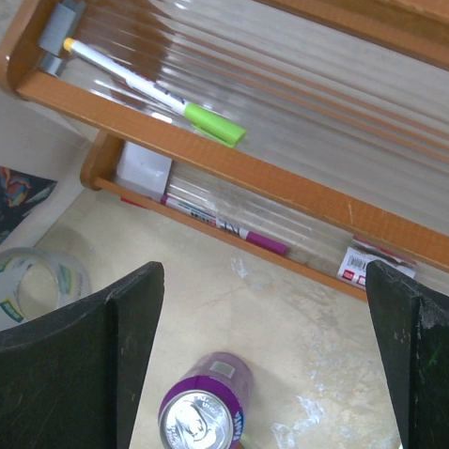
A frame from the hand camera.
How far is the wooden rack at 289,191 from the end effector fingertips?
Answer: Around 9 cm
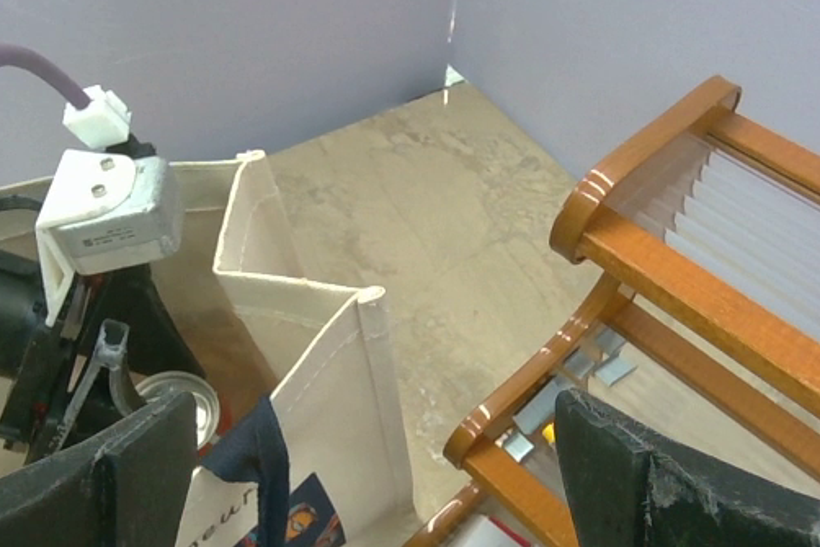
How far is the bag at 338,376 from the end effector fingertips?
Answer: Around 12 cm
